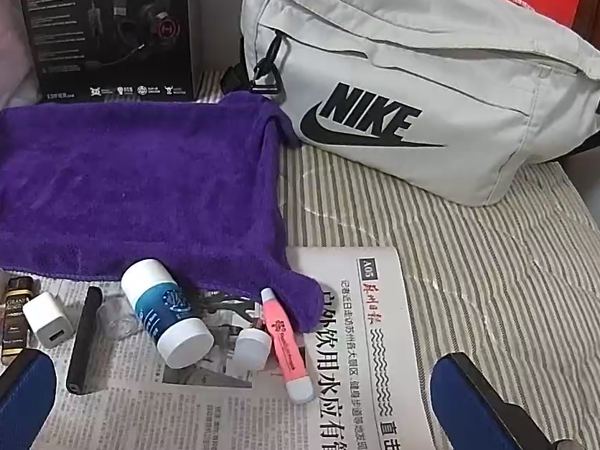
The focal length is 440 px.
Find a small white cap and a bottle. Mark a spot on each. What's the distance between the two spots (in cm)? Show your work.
Small white cap: pixel (189, 339), depth ≈ 26.9 cm
Bottle: pixel (300, 388), depth ≈ 26.7 cm
Gap across the image ≈ 7.7 cm
Depth gap = 26.9 - 26.7 = 0.2 cm
Total distance = sqrt(gap across the image^2 + depth gap^2) = sqrt(7.7^2 + 0.2^2) = 7.7 cm
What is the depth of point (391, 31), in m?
0.374
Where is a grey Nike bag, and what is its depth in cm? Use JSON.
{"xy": [423, 77], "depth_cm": 35.1}
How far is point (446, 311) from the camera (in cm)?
31.5
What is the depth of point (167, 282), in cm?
30.0
